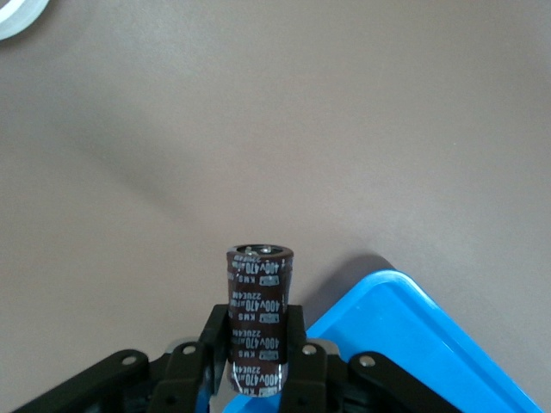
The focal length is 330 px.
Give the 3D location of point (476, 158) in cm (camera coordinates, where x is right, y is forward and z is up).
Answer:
(20.5, 34.2, 5.3)

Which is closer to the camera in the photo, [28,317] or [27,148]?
[27,148]

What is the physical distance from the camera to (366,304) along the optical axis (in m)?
0.36

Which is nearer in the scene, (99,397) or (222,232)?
(99,397)

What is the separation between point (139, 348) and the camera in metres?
0.36

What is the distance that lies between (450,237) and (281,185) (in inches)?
7.56

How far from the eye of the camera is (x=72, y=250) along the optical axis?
0.34 m

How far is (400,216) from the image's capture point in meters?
0.35

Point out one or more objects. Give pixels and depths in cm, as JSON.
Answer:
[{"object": "electrolytic capacitor", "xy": [258, 317], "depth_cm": 14.3}]

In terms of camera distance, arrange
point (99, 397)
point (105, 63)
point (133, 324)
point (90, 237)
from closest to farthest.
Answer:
point (99, 397)
point (105, 63)
point (90, 237)
point (133, 324)

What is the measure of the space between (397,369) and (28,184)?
0.36 meters

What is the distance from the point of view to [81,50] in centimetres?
29.9

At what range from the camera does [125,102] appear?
1.019 ft

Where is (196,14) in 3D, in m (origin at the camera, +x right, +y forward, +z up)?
(-0.074, 0.299, 0.177)

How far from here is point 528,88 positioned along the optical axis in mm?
330

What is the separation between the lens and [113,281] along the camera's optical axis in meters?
0.34

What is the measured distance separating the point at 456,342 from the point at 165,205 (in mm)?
334

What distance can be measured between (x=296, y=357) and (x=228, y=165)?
24.1cm
